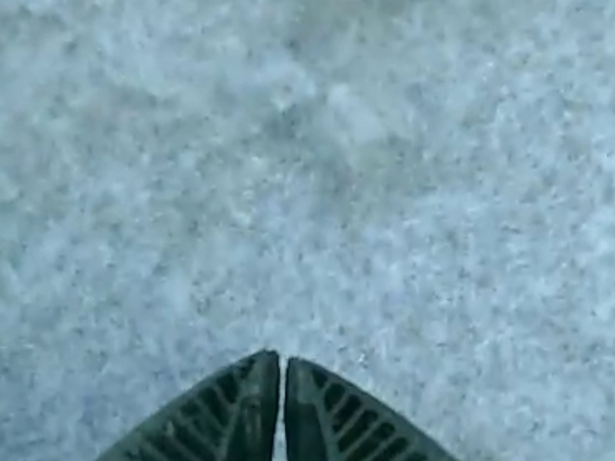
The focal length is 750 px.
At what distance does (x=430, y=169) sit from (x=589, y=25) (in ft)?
0.144

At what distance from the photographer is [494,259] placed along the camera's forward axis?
0.142 metres

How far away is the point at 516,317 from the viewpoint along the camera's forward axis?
0.458ft

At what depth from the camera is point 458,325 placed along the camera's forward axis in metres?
0.140

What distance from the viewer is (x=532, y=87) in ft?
0.484

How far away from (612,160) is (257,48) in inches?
2.91

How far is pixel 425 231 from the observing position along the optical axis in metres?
0.144

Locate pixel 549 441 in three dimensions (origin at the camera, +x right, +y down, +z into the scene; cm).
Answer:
(4.4, 3.9, 13.5)

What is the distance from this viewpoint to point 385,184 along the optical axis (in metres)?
0.146

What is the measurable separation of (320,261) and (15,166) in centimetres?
6.5

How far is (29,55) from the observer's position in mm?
157

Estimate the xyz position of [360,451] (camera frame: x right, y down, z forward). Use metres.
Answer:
(0.007, 0.030, 0.102)

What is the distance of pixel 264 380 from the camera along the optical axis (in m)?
0.119

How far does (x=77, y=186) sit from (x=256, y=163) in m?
0.036

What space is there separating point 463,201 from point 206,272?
0.052 meters

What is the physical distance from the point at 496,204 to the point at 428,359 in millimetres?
33

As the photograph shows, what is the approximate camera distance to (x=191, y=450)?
102mm

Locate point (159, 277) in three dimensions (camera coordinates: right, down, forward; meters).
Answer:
(-0.029, 0.009, 0.147)
